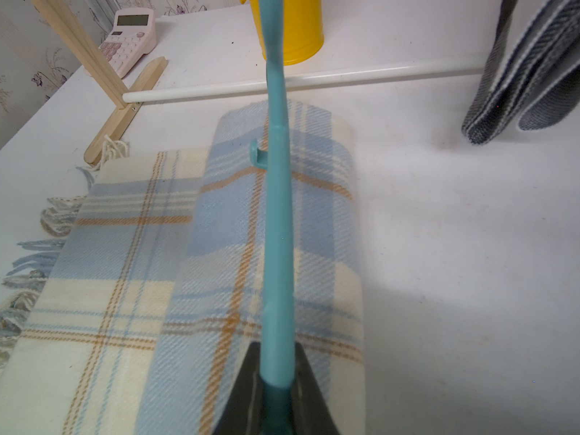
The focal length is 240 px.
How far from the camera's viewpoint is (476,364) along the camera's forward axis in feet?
0.494

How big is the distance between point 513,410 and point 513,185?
14.1 cm

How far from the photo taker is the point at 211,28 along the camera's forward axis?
0.448 metres

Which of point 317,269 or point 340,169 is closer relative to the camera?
point 317,269

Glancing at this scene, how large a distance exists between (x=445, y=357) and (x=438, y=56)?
298 mm

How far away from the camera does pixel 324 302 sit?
0.141m

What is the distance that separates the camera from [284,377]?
0.230 feet

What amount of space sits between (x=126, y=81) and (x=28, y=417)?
451 mm

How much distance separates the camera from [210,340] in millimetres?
122

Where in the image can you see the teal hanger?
[276, 226]

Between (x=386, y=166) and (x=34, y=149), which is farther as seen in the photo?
(x=34, y=149)

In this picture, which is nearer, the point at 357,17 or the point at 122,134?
the point at 122,134

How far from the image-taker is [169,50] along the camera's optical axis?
17.24 inches

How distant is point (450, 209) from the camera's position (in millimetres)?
197

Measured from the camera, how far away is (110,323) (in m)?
0.186

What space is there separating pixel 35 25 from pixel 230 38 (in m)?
0.418

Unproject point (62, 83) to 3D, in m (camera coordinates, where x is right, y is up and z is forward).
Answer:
(-0.510, 0.278, 0.503)

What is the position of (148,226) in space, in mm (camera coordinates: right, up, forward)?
(-138, -8, 226)
